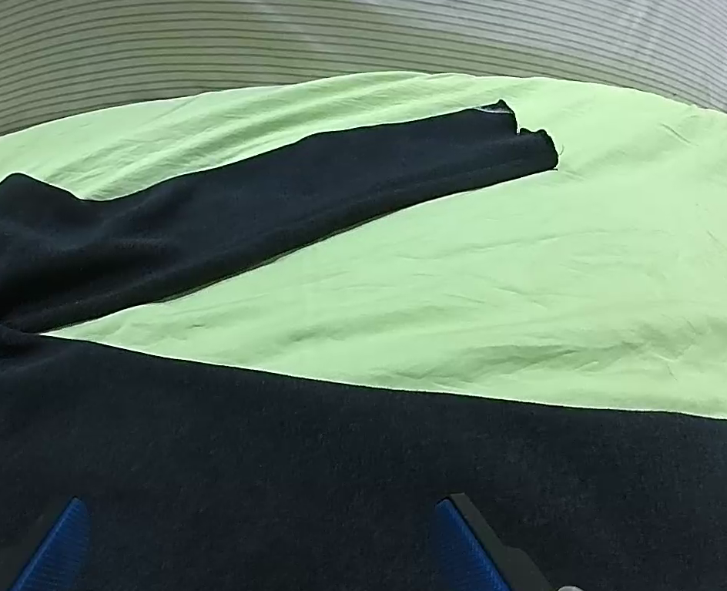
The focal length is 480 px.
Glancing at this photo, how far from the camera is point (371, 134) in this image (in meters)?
0.380

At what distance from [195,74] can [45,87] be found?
19.0 cm

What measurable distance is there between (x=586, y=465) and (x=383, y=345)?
0.380 ft

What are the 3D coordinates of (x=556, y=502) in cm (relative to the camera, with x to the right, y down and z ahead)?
(8.8, 8.3, 17.8)

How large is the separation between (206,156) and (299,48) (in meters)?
0.188

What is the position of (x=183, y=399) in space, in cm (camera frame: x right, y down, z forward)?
(-8.5, 4.9, 20.9)

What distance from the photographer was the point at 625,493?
0.589 ft

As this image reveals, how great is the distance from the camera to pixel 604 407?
210 millimetres

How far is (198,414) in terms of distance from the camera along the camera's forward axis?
0.204 metres

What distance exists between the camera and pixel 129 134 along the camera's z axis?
432 millimetres

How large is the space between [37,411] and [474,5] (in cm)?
57.5

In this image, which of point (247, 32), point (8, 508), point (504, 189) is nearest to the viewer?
point (8, 508)

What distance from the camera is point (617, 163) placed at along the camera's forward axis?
0.392 metres

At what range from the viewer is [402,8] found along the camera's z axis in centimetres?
46.8

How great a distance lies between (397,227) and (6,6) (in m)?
0.525

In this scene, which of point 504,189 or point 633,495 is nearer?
point 633,495

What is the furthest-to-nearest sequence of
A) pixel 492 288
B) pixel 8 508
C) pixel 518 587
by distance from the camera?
pixel 492 288 → pixel 8 508 → pixel 518 587

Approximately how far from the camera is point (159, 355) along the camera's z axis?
233 millimetres

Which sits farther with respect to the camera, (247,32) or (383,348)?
(247,32)

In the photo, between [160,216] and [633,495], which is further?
[160,216]

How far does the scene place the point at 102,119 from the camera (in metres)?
0.456

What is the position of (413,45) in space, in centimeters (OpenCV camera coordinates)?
(7.3, -29.4, 50.0)

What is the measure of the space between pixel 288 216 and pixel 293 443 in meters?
0.164
